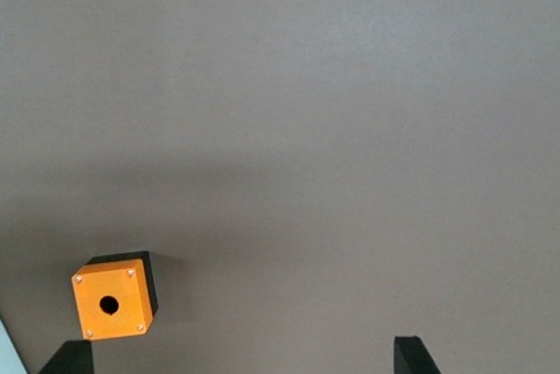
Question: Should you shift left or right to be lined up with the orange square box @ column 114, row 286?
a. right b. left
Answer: b

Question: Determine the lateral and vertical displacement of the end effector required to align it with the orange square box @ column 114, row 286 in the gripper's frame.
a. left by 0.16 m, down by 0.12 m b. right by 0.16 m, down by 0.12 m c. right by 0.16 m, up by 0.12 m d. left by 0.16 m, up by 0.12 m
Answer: a

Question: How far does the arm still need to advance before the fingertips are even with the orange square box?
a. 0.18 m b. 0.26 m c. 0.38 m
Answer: c

